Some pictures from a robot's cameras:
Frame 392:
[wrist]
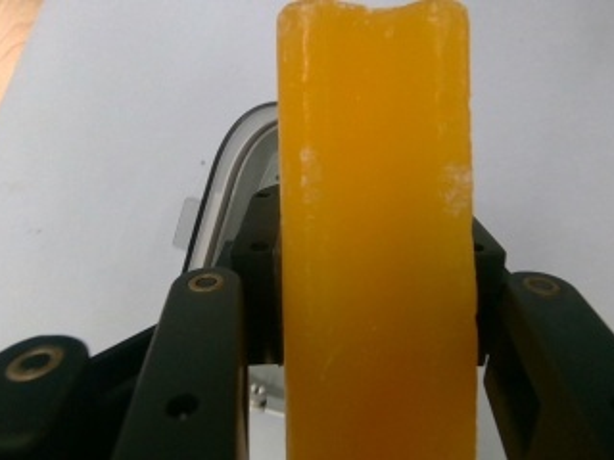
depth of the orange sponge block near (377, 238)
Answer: 2.9 inches
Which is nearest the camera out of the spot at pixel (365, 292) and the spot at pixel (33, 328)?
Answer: the spot at pixel (365, 292)
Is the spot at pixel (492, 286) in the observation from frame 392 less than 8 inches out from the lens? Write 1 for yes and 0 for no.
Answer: 1
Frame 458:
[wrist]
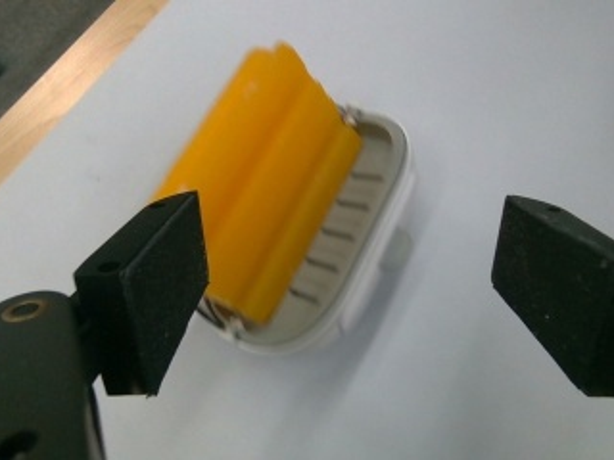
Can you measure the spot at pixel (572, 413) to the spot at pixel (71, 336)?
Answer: 8.9 inches
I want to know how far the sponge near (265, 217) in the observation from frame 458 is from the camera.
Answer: 7.4 inches
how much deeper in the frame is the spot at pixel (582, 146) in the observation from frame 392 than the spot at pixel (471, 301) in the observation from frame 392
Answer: 5.4 inches
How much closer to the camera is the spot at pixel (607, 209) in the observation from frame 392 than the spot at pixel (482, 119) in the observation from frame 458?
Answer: 2.0 inches
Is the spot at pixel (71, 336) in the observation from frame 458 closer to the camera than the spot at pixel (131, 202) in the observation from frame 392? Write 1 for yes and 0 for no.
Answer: 1
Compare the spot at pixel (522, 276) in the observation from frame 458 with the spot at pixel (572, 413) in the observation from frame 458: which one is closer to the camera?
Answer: the spot at pixel (522, 276) in the observation from frame 458
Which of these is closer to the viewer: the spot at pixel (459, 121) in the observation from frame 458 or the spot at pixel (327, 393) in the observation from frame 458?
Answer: the spot at pixel (327, 393) in the observation from frame 458
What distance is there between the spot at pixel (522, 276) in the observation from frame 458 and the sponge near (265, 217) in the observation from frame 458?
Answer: 4.7 inches
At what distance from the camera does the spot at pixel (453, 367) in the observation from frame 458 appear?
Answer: 8.3 inches
